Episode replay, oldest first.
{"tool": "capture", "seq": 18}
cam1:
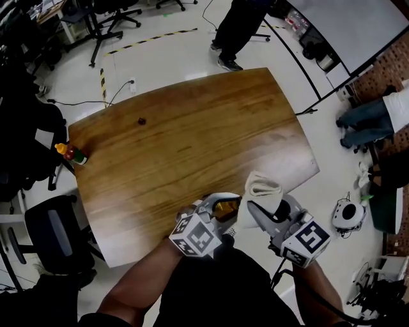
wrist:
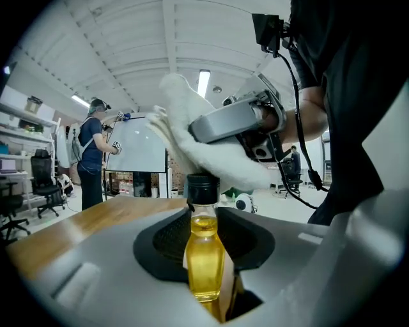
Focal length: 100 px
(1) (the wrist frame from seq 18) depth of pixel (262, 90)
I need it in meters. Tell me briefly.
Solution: Roughly 0.11 m from the viewpoint.
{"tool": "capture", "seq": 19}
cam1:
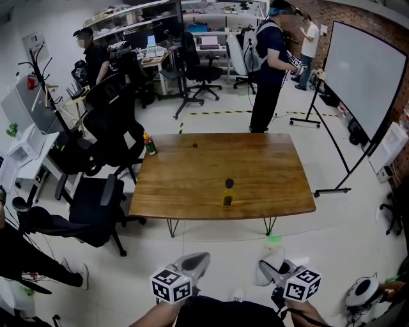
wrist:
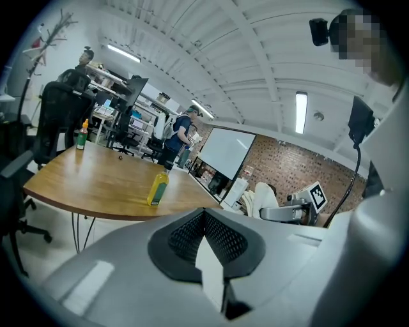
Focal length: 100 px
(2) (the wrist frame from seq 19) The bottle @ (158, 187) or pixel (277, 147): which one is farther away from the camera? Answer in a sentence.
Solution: Pixel (277, 147) is the more distant one.
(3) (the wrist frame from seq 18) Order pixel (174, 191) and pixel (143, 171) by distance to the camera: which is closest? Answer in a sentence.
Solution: Pixel (143, 171) is the nearer one.
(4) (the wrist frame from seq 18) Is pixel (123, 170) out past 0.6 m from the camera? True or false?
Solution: true
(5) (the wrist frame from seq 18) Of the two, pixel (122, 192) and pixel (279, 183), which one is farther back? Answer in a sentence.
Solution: It's pixel (279, 183).
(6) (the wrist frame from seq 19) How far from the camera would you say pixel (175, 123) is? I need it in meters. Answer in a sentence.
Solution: It's about 1.39 m away.
